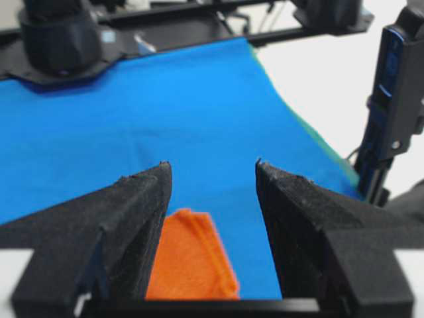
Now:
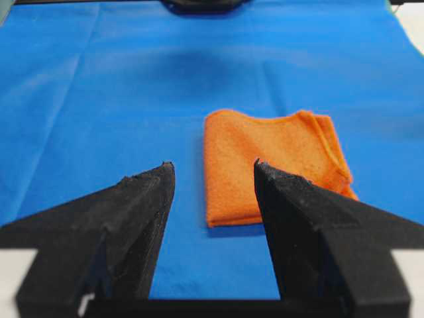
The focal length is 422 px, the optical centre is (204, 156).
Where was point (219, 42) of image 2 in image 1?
[87, 122]
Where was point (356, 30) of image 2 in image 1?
[224, 86]
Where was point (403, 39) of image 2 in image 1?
[269, 90]
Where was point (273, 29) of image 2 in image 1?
[142, 96]
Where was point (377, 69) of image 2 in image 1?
[248, 132]
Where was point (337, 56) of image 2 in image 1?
[209, 122]
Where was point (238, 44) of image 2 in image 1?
[107, 121]
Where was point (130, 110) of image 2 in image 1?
out of view
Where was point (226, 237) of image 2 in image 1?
out of view
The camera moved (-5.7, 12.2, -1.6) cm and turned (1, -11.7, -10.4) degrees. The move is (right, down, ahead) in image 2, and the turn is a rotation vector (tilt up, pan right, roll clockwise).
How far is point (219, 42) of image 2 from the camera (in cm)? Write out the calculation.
Same point in image 1: (87, 122)
Lens distortion: small
Corrected for the turn = (87, 122) rotated by (-1, 11.7, 10.4) degrees = (183, 118)
Disparity in y = 118 - 42 = 76 px
Pixels from centre = 118 - 156 = -38 px
Depth = (focal length * move down - pixels from centre * move ahead) / disparity = (422 * 12.2 - (-38) * (-1.6)) / 76 = (5148.4 - 60.8) / 76 = 5087.6 / 76 = 66.9 cm
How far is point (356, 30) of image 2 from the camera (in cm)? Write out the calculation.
Same point in image 1: (224, 86)
Lens distortion: small
Corrected for the turn = (224, 86) rotated by (-1, 11.7, 10.4) degrees = (324, 104)
Disparity in y = 104 - 30 = 74 px
Pixels from centre = 104 - 156 = -52 px
Depth = (focal length * move down - pixels from centre * move ahead) / disparity = (422 * 12.2 - (-52) * (-1.6)) / 74 = (5148.4 - 83.2) / 74 = 5065.2 / 74 = 68.4 cm
